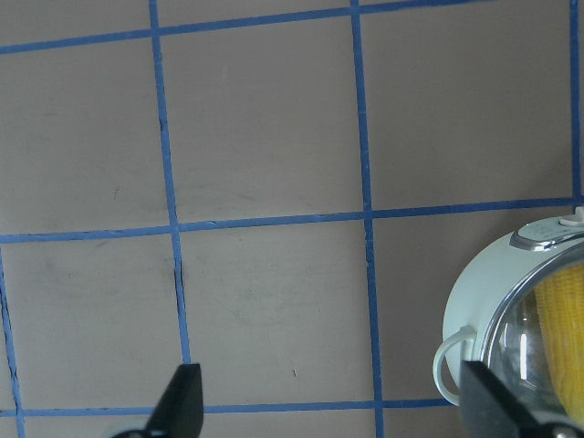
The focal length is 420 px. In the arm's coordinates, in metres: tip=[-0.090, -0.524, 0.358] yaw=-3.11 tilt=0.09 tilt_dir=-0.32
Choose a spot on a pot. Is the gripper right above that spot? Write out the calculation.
Pot: pixel (470, 311)
Spot straight below the gripper: (330, 246)
Error right in the image ≈ 0.136 m
Error up in the image ≈ -0.052 m
Image right, in the arm's axes = (cos(yaw), sin(yaw)) = (cos(-3.11), sin(-3.11)) = (-1.000, -0.032)
Image up, in the arm's axes = (-sin(yaw), cos(yaw)) = (0.032, -1.000)
Move = error right × image right + error up × image up = 0.136 × (-1.000, -0.032) + (-0.052) × (0.032, -1.000) = (-0.138, 0.048) m
New position = tip + move = (-0.090, -0.524) + (-0.138, 0.048) = (-0.228, -0.476) m
Distance to move = √((-0.138)² + 0.048²) = 0.146 m
Lined up (within 0.02 m)? 0.146 ≥ 0.02, so no
